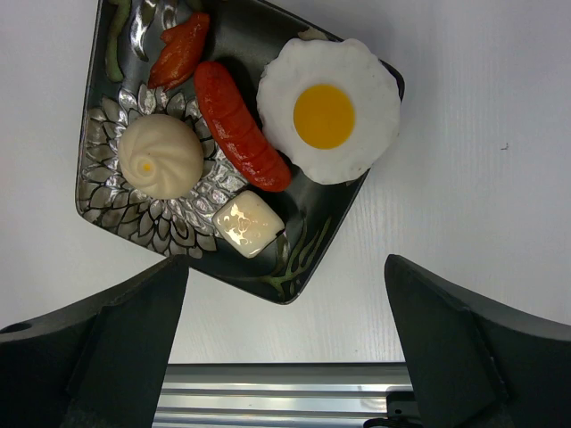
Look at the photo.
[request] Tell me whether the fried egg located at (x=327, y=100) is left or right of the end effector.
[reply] Right.
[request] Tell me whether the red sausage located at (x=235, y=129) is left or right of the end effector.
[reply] Left.
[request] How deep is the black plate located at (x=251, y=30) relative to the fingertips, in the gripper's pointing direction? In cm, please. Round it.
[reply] About 14 cm.
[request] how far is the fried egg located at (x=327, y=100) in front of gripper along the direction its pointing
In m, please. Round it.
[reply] About 0.11 m.
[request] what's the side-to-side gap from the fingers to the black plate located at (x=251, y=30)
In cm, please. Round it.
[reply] 2 cm to the left.
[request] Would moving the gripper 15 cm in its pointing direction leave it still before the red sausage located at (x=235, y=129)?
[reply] No.
